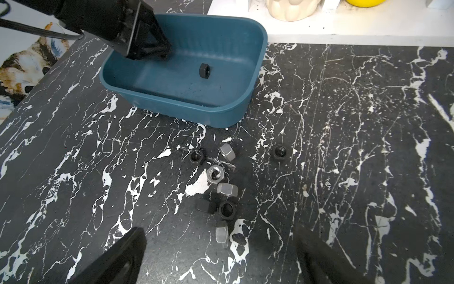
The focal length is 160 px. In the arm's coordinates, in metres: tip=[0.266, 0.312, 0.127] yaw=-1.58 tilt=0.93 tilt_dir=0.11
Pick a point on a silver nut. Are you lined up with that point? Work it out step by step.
Silver nut: pixel (221, 234)
Where the gripper would land if lowered straight down: (235, 230)
Gap right in the picture ≈ -0.014 m
Gap up in the picture ≈ -0.003 m
Picture right, in the arm's axes = (cos(yaw), sin(yaw)) = (cos(-1.58), sin(-1.58)) = (-0.009, -1.000)
Picture up, in the arm's axes = (-sin(yaw), cos(yaw)) = (1.000, -0.009)
Move = gap right × picture right + gap up × picture up = -0.014 × (-0.009, -1.000) + (-0.003) × (1.000, -0.009) = (-0.003, 0.014) m
Target = tip + move = (0.266, 0.312) + (-0.003, 0.014) = (0.263, 0.326) m
Length of the move = √((-0.003)² + 0.014²) = 0.014 m
Lined up (within 0.02 m)? 0.014 < 0.02, so yes
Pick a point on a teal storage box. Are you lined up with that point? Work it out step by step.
Teal storage box: pixel (186, 111)
Where the gripper would land if lowered straight down: (235, 230)
Gap right in the picture ≈ -0.057 m
Gap up in the picture ≈ 0.132 m
Picture right, in the arm's axes = (cos(yaw), sin(yaw)) = (cos(-1.58), sin(-1.58)) = (-0.009, -1.000)
Picture up, in the arm's axes = (-sin(yaw), cos(yaw)) = (1.000, -0.009)
Move = gap right × picture right + gap up × picture up = -0.057 × (-0.009, -1.000) + 0.132 × (1.000, -0.009) = (0.133, 0.056) m
Target = tip + move = (0.266, 0.312) + (0.133, 0.056) = (0.399, 0.368) m
Length of the move = √(0.133² + 0.056²) = 0.144 m
Lined up (within 0.02 m)? 0.144 ≥ 0.02, so no
